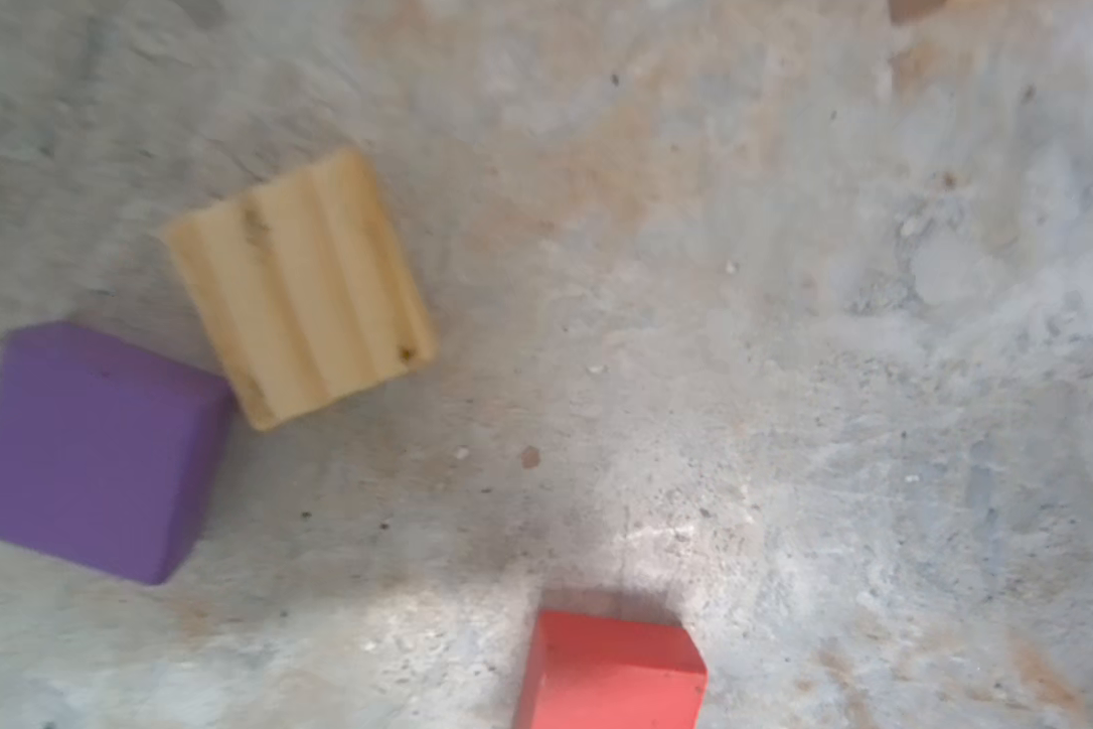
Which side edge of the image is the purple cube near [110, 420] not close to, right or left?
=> right
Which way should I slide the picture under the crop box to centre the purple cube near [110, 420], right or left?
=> right
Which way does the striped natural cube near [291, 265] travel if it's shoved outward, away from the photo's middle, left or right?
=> left
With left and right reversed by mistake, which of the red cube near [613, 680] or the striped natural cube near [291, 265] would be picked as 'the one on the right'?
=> the striped natural cube
